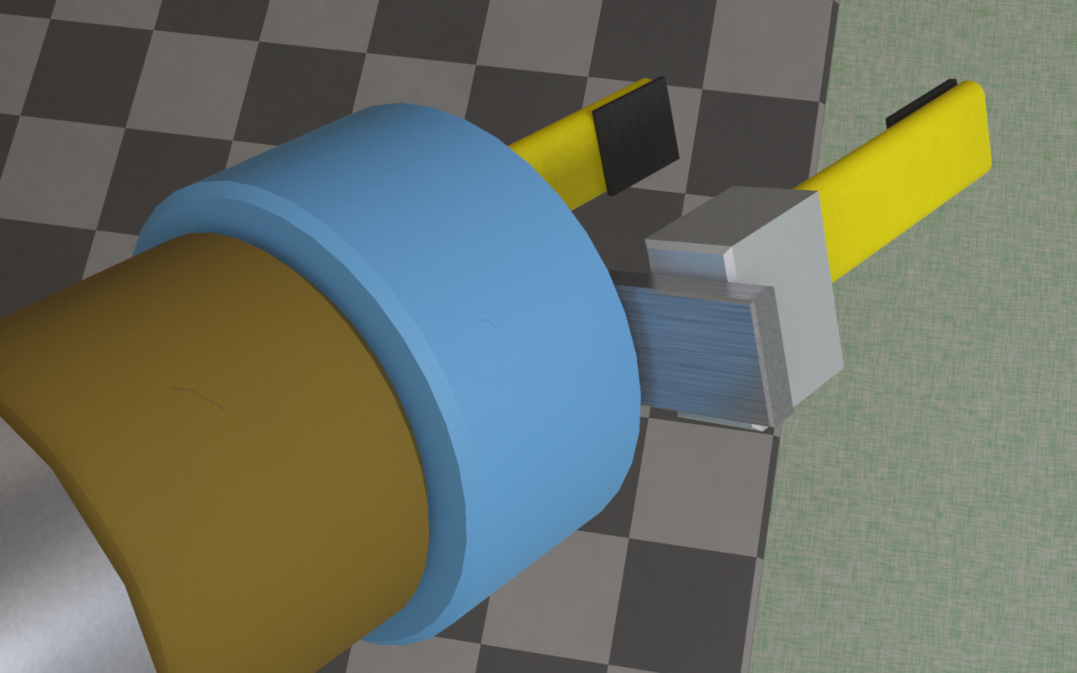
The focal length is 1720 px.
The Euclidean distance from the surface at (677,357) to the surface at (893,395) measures 1.303 meters.
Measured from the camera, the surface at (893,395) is 1.521 meters away.
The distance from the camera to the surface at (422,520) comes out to 0.236 meters.
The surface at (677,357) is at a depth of 0.253 meters.
